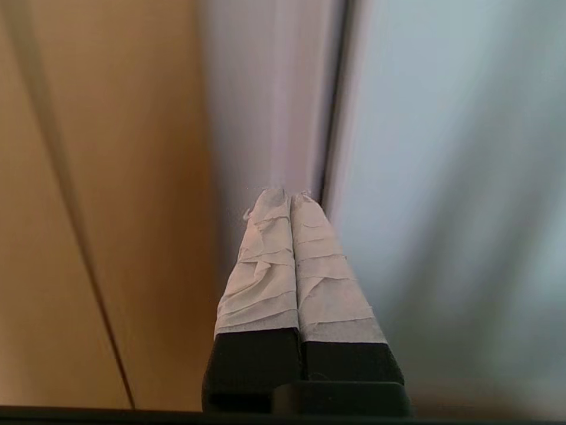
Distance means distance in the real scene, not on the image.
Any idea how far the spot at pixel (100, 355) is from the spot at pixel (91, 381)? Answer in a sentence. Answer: Measured in 3D, the distance from the spot at pixel (100, 355) to the spot at pixel (91, 381) is 69mm.
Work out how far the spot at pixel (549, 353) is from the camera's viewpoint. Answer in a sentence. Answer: The distance from the camera to the spot at pixel (549, 353) is 757mm.
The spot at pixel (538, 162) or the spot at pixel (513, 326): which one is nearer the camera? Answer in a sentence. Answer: Of the two, the spot at pixel (538, 162) and the spot at pixel (513, 326), the one nearest the camera is the spot at pixel (538, 162).
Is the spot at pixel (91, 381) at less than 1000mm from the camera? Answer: Yes.
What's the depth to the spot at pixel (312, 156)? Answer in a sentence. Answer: The camera is separated from the spot at pixel (312, 156) by 510mm.
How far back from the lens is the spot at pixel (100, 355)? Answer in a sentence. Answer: The photo places the spot at pixel (100, 355) at a depth of 482mm.
